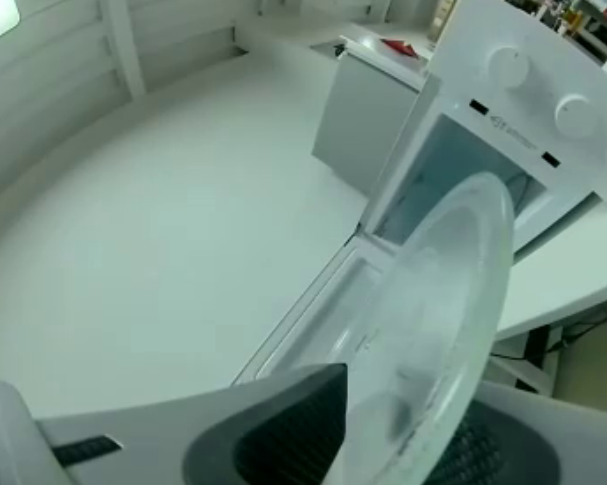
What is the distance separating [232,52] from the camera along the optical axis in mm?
2053

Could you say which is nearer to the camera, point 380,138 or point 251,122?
point 380,138

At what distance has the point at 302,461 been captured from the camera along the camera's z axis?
0.080 meters

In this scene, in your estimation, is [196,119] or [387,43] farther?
[196,119]

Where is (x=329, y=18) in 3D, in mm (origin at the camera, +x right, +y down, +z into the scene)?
(111, -2083, 2072)

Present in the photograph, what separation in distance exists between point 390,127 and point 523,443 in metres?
1.054

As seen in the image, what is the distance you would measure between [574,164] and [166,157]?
1565 mm

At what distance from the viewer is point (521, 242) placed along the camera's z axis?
30.5cm

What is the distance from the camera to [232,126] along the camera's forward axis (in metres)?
1.492

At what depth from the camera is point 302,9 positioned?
208.5cm

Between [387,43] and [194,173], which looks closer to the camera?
[387,43]

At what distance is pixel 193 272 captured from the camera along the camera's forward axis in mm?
1025

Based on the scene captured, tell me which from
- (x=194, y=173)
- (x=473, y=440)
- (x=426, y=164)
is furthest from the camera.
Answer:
(x=194, y=173)

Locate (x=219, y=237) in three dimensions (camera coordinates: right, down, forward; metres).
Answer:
(-0.340, -0.021, 1.111)

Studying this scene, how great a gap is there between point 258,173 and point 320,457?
1.305 metres

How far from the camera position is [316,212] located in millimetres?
1194

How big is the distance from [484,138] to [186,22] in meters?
2.309

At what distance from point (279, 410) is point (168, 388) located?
95.8 centimetres

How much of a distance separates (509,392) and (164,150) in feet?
5.328

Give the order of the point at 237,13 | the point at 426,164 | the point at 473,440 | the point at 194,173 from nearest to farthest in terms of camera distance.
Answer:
the point at 473,440, the point at 426,164, the point at 194,173, the point at 237,13

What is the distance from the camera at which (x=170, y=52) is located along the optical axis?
5.691 feet

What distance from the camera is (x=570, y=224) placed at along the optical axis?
24.0cm

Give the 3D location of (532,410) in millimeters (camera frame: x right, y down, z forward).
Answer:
(62, 50, 50)
